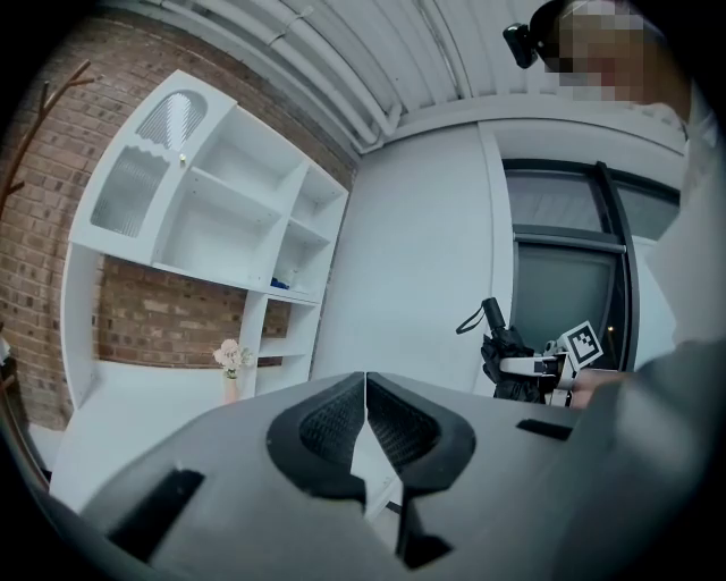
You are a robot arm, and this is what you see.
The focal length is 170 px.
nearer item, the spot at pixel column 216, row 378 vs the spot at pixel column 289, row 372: The spot at pixel column 216, row 378
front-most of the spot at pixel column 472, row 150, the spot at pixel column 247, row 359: The spot at pixel column 247, row 359
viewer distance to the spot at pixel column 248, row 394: 22.9 inches
